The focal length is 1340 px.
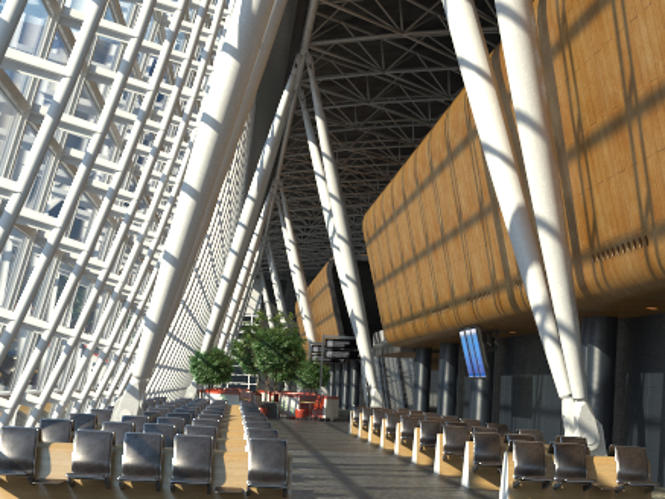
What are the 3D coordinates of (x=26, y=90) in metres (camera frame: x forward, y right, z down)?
(14.56, -3.32, -1.72)

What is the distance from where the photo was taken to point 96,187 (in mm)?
20029

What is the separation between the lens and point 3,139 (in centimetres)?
1413

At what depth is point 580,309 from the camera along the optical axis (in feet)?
79.7

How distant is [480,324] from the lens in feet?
107

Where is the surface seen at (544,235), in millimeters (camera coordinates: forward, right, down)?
(22020, 3393, -210)

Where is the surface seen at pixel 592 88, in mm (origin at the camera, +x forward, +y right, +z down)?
(19963, 3737, -2289)

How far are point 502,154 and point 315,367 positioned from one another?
1589 inches

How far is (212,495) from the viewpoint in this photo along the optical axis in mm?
14215

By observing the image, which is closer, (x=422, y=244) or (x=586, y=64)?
(x=586, y=64)

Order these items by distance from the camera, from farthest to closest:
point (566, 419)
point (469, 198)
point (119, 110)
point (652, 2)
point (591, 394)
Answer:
point (469, 198) → point (591, 394) → point (566, 419) → point (119, 110) → point (652, 2)

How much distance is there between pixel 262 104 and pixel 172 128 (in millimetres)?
30772

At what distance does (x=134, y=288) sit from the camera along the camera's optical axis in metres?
25.2

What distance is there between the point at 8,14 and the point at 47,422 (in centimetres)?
897

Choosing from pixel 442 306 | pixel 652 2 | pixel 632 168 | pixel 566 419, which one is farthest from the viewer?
pixel 442 306

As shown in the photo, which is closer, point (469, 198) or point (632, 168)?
point (632, 168)

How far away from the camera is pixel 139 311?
2788cm

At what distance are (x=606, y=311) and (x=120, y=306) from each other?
11.6m

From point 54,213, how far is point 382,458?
11.7 metres

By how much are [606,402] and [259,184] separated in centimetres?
2980

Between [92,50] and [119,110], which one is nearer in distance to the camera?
[92,50]

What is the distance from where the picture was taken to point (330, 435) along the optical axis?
38.9 meters

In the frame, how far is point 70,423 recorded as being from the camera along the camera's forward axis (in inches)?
678
